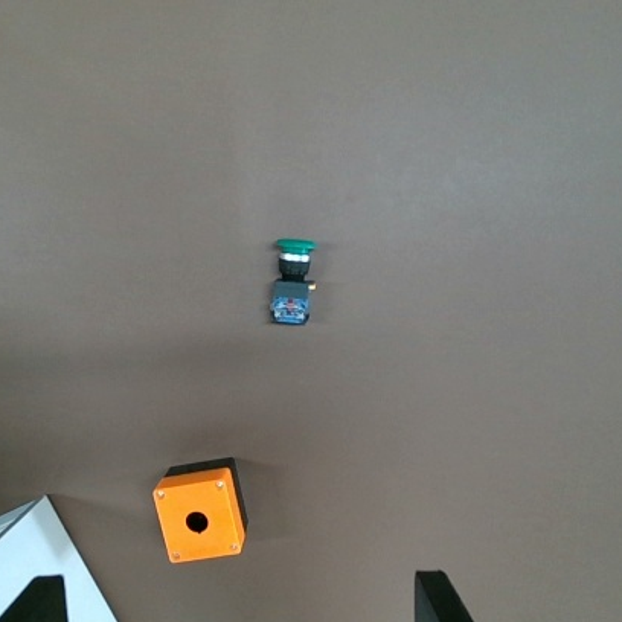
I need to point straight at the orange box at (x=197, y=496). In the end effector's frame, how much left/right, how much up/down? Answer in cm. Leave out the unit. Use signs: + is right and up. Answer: [-6.5, -10.6]
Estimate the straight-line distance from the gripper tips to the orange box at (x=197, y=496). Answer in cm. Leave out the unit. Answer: 40.5
